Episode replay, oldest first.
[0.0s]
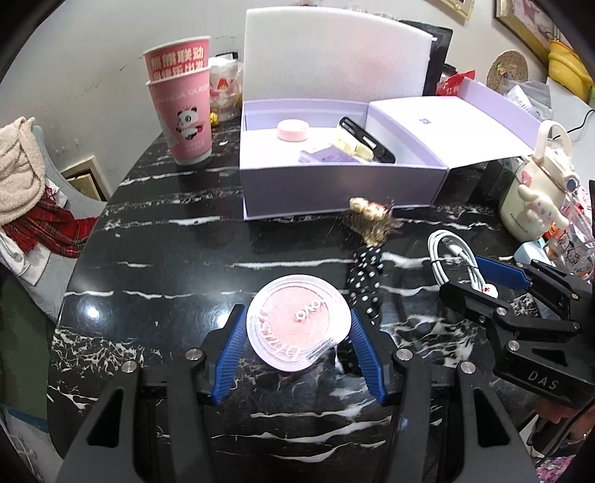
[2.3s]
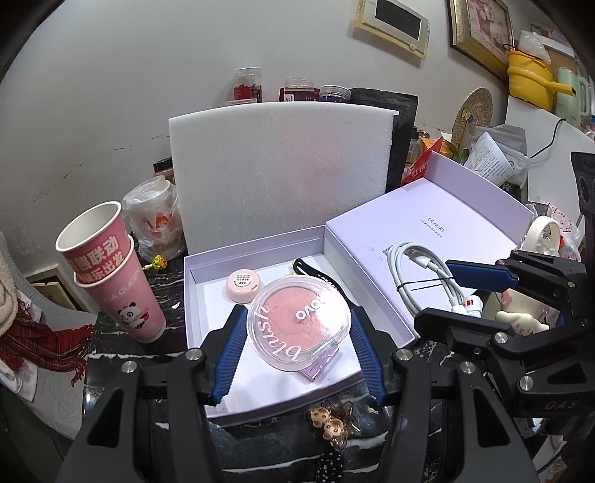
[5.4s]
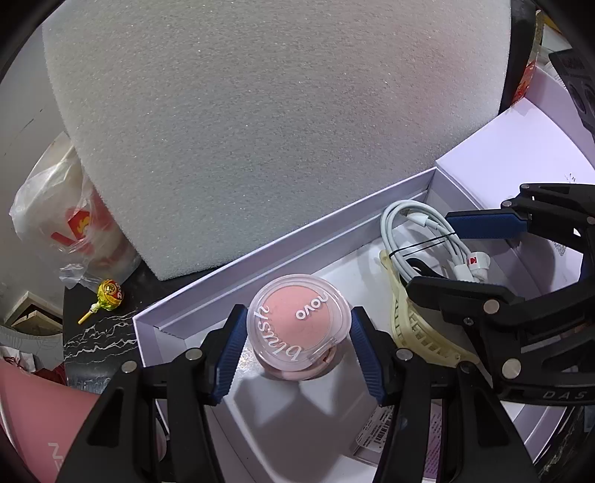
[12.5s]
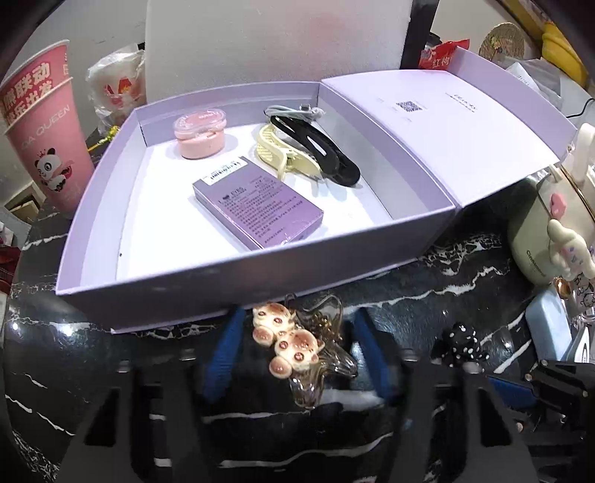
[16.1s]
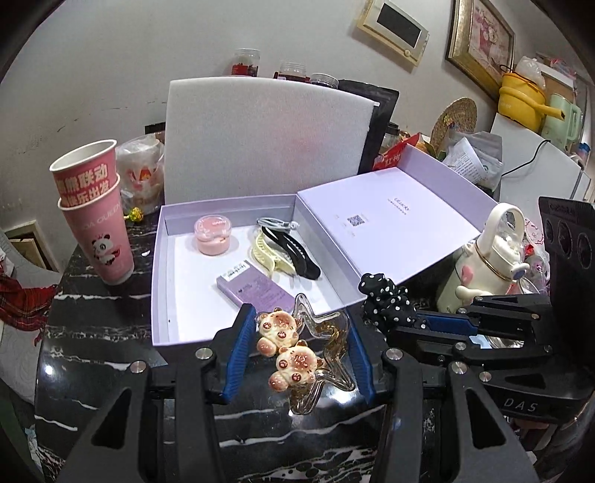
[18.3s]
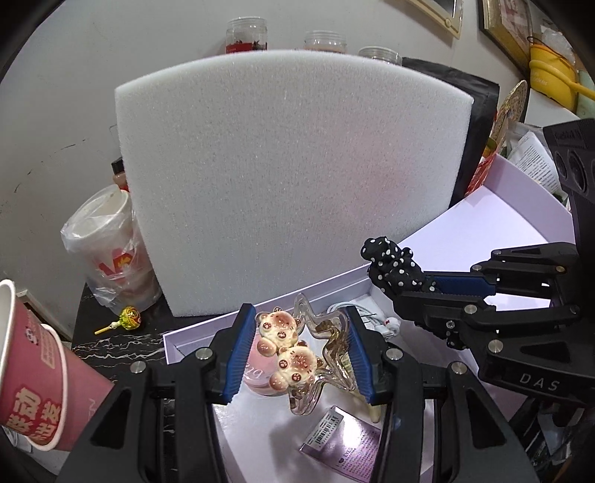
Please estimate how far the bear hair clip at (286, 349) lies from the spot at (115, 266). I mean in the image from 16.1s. approx. 26.2 centimeters
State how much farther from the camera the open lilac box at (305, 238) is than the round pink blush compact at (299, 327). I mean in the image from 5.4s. approx. 2.4 centimeters
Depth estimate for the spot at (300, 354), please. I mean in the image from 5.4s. approx. 10.4 centimeters
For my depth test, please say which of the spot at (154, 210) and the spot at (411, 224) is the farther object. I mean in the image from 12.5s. the spot at (154, 210)
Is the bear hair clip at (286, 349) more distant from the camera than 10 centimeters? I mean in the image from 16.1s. nope
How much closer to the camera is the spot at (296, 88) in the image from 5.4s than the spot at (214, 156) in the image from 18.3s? 6.5 centimeters
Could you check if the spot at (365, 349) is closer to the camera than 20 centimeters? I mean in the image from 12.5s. yep
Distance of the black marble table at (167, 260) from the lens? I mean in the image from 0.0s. approx. 18.4 centimeters
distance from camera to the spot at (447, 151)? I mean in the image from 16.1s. approx. 49.1 centimeters
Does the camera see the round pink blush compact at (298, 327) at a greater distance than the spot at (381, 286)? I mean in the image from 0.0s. nope
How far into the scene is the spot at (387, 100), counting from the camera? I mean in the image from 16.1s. approx. 31.7 centimeters
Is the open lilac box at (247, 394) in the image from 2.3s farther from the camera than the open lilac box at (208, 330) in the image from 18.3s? yep
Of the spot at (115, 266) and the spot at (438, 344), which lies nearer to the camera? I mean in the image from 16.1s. the spot at (438, 344)
